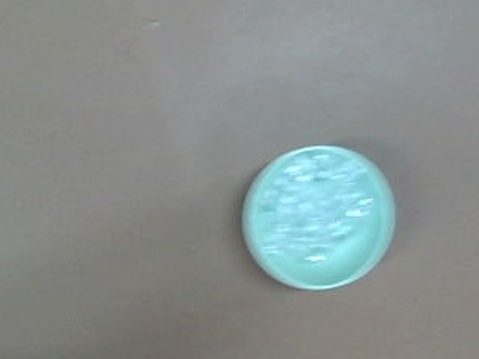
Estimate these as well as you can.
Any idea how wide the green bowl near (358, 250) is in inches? 5.6
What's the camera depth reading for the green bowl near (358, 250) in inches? 23.6
